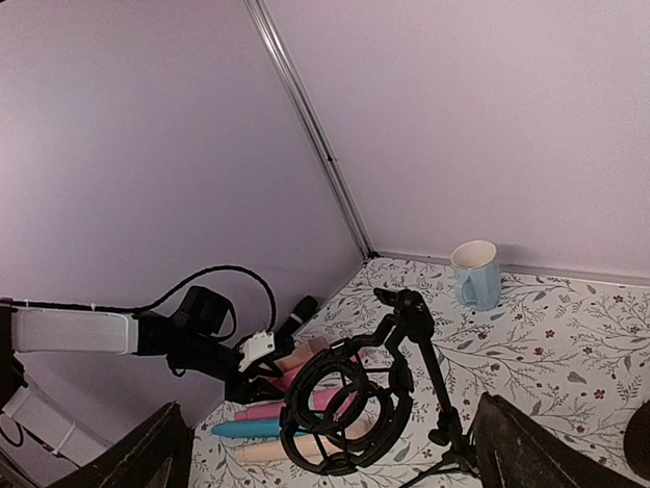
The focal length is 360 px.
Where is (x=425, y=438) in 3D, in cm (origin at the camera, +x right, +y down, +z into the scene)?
(14.2, 27.4, 43.5)

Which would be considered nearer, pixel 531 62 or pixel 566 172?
pixel 531 62

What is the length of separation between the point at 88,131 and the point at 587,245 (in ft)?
3.084

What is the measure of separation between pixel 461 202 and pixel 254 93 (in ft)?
1.690

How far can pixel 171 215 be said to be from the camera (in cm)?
65.7

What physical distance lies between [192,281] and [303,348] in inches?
10.38

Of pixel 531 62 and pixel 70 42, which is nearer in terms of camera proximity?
pixel 531 62

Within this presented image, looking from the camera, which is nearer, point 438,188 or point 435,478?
point 435,478

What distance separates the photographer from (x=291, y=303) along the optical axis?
0.861 m

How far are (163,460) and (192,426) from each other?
75.6 centimetres

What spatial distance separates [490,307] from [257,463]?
1.593ft

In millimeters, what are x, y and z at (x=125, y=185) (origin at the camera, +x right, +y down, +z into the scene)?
(-377, -110, 592)

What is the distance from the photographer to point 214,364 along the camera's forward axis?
512 mm

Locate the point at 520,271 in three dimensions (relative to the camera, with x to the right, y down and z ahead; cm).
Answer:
(39.4, 5.5, 64.0)

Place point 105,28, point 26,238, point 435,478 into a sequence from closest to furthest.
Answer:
point 435,478
point 26,238
point 105,28

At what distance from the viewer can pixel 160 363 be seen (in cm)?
64.8

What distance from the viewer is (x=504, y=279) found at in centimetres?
63.7

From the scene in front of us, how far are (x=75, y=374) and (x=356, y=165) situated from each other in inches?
30.32

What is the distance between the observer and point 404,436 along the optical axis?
0.452 m

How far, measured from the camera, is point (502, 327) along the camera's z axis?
0.541 m

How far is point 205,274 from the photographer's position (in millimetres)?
716

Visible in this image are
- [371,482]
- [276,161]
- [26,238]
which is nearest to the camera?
[371,482]

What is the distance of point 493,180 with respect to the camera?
0.608 meters
